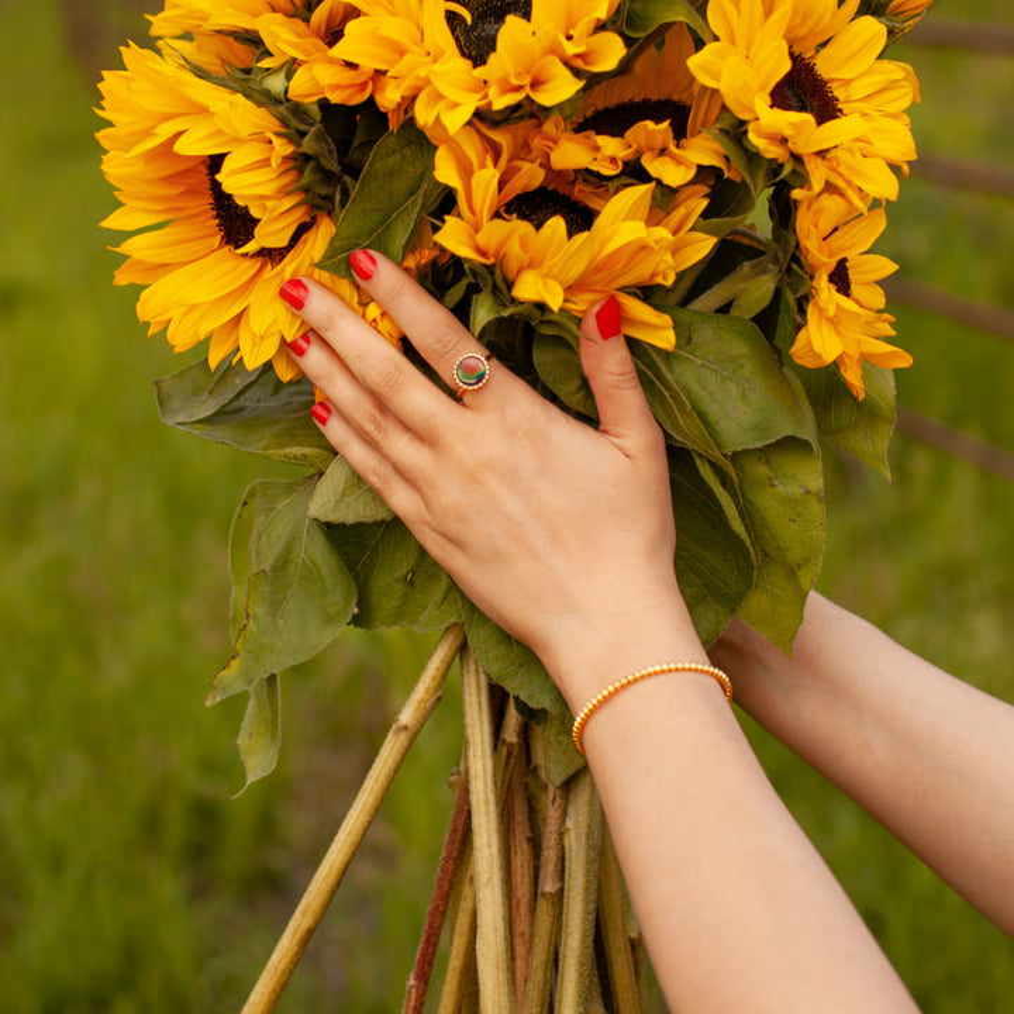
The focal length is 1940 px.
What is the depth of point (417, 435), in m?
0.744
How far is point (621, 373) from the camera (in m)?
0.704
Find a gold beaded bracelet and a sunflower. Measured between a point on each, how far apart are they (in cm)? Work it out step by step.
Gold beaded bracelet: pixel (635, 679), depth ≈ 69.3 cm
Sunflower: pixel (207, 211), depth ≈ 74.5 cm
Offset across the image ≈ 23.8 cm
Depth offset = 74.5 - 69.3 = 5.2 cm
Total distance = √(offset across the image² + depth offset²) = √(23.8² + 5.2²) = 24.4 cm
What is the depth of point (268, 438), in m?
0.784
